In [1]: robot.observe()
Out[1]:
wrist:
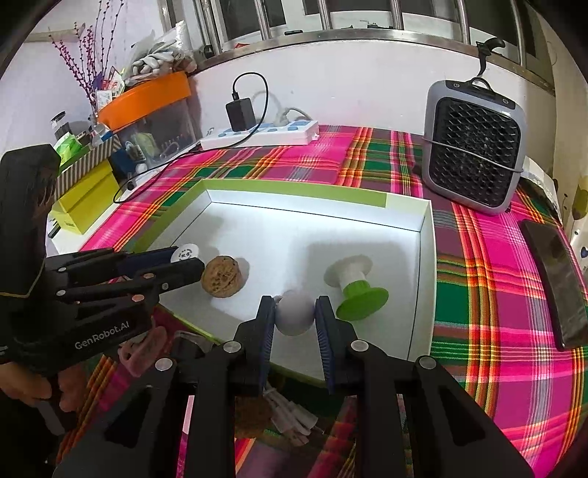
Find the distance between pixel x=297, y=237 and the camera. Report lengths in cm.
About 19.6 cm

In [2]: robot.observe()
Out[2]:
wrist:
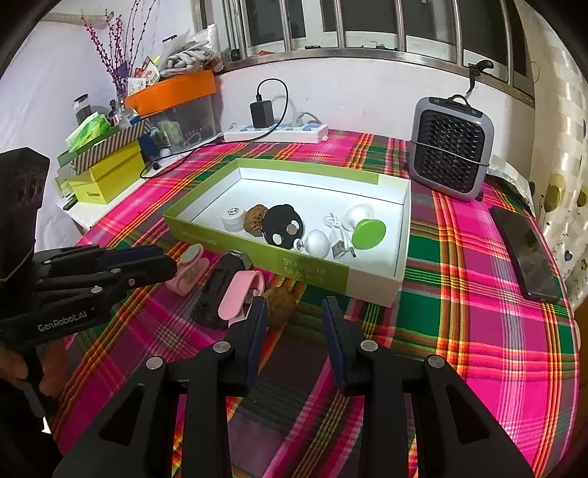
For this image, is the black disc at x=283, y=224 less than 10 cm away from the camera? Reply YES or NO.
NO

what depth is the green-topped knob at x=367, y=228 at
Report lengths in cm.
About 18.3 cm

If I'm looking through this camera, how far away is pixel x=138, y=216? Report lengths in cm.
About 29.7 cm

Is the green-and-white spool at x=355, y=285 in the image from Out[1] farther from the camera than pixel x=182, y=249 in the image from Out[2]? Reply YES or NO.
NO

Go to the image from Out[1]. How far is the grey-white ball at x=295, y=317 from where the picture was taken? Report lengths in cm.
About 11.0 cm

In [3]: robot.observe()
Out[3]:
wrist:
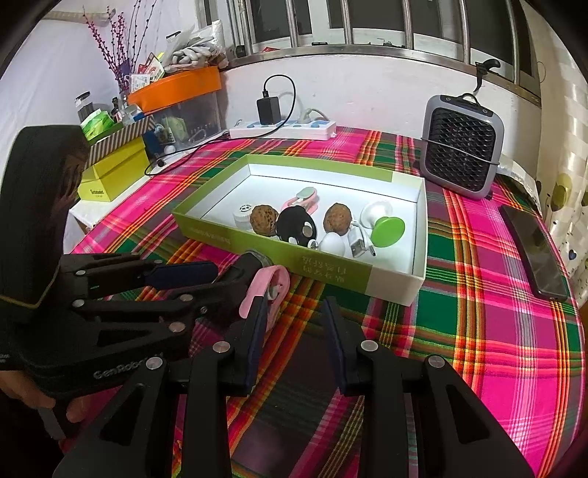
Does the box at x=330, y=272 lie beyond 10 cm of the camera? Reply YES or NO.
YES

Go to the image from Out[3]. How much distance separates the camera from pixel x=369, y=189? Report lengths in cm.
About 25.3 cm

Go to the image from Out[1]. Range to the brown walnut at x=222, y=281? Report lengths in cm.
About 15.0 cm

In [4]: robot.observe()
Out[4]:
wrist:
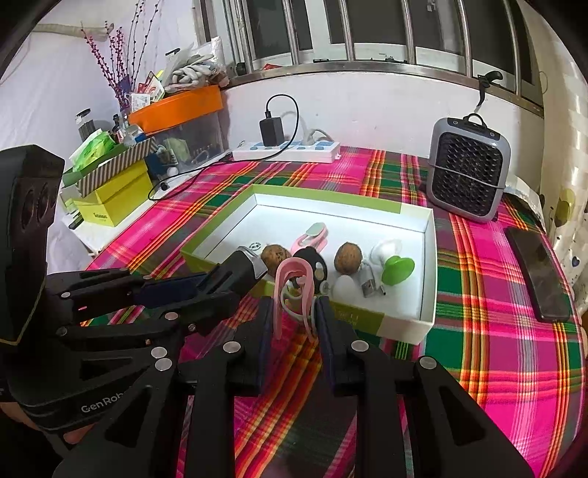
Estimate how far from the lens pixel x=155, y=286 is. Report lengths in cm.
About 12.3 cm

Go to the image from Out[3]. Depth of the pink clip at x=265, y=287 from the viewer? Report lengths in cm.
About 14.7 cm

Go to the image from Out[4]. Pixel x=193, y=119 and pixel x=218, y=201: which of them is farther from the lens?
Pixel x=193, y=119

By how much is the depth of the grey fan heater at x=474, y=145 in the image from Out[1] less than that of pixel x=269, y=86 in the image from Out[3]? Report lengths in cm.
33.5 cm

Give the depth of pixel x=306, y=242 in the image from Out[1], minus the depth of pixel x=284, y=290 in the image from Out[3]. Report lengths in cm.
2.8 cm

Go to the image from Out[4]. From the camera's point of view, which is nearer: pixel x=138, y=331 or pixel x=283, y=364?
Pixel x=138, y=331

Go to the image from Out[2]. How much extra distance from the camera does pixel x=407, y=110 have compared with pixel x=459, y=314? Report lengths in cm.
About 25.3 cm

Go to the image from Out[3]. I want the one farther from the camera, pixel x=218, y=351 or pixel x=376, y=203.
Pixel x=376, y=203

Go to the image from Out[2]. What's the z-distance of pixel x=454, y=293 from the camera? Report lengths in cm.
About 15.3 cm

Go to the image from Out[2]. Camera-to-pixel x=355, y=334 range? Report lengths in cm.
About 8.7 cm

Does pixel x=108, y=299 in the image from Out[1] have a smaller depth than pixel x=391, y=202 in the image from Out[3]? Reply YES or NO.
YES

